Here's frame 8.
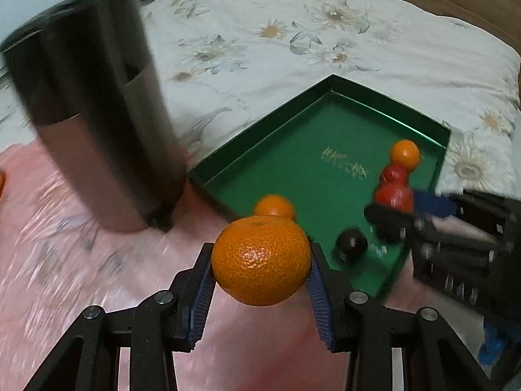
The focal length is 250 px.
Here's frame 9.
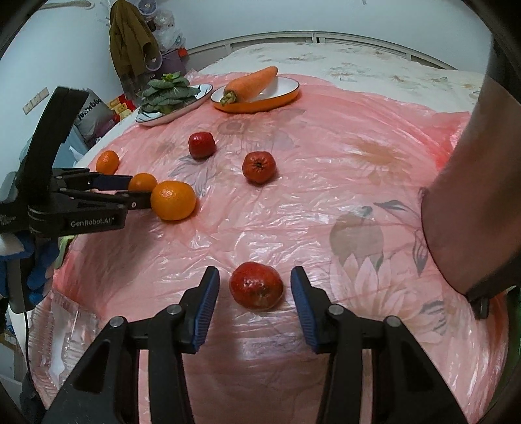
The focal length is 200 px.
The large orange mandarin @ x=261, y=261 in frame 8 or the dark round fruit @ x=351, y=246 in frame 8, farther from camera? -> The dark round fruit
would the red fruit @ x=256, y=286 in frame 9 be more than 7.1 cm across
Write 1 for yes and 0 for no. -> 0
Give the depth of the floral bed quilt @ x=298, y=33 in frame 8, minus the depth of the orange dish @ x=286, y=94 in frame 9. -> 24.5 cm
